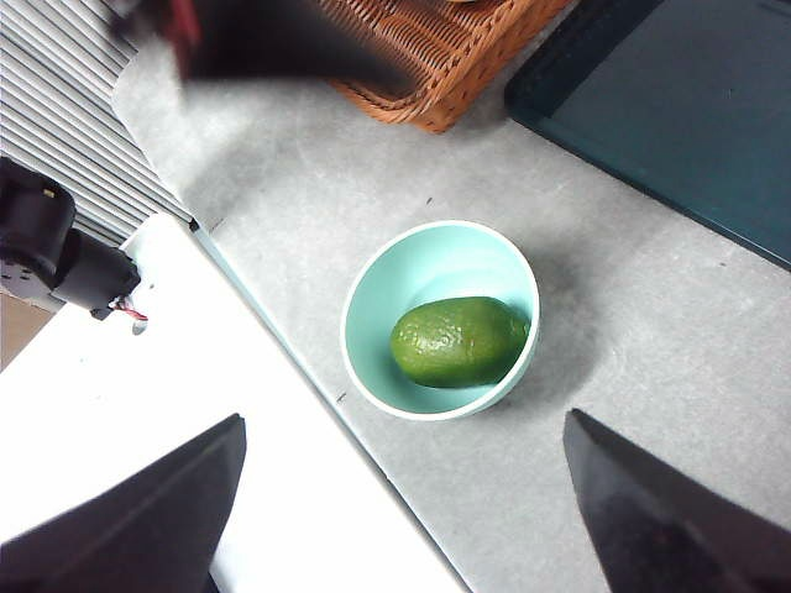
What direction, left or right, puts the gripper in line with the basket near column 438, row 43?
right

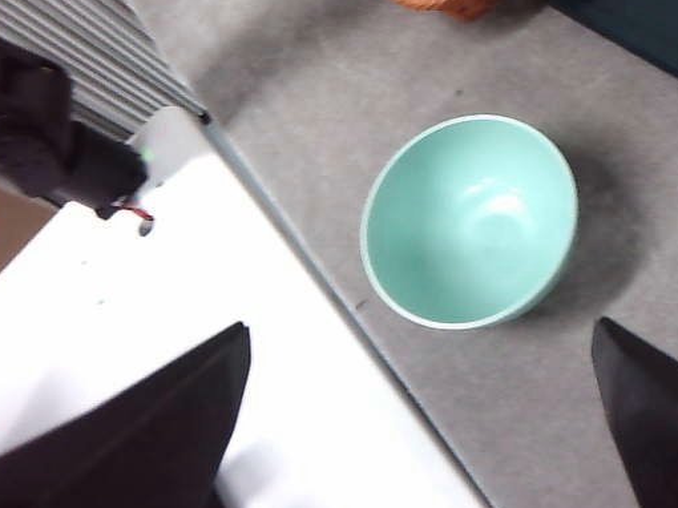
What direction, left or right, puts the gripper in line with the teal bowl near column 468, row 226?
right

